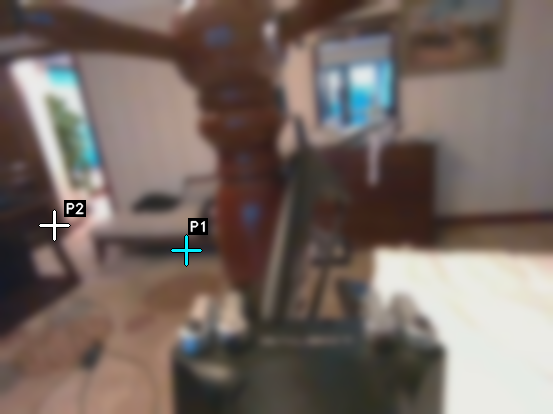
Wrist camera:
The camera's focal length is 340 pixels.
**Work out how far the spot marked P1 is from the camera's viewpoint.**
The photo places the spot marked P1 at a depth of 11.2 feet.

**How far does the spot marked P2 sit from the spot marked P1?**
Straight-line distance, the spot marked P1 to the spot marked P2: 3.8 feet.

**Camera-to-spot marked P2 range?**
The distance between the camera and the spot marked P2 comes out to 9.1 feet.

